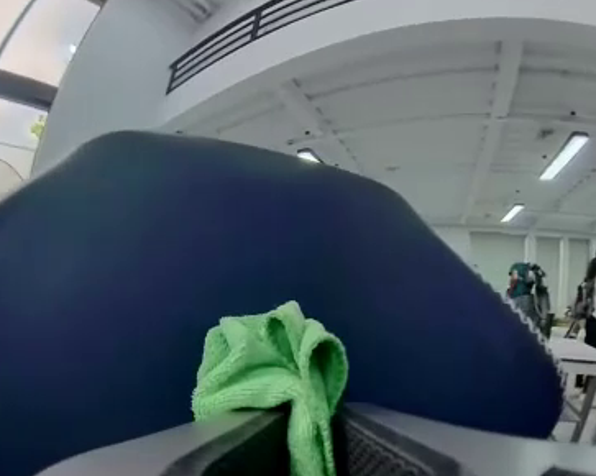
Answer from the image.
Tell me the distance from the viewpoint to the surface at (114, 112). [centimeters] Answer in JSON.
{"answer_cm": 255.0}
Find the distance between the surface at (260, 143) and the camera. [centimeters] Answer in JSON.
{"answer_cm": 343.6}
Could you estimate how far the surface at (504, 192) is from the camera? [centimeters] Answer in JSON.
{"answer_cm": 382.8}
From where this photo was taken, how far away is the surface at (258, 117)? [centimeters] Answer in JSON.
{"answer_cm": 286.3}
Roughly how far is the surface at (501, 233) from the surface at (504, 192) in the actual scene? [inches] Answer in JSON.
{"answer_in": 47.1}
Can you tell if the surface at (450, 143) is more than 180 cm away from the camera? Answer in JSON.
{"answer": true}
